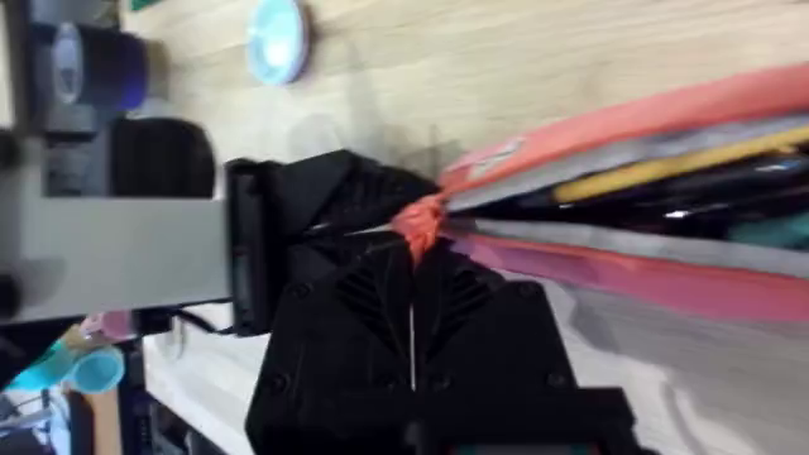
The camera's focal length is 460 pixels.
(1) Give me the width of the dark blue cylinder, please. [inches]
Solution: I'd estimate 4.6 inches.
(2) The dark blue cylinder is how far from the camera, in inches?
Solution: About 21.6 inches from the camera.
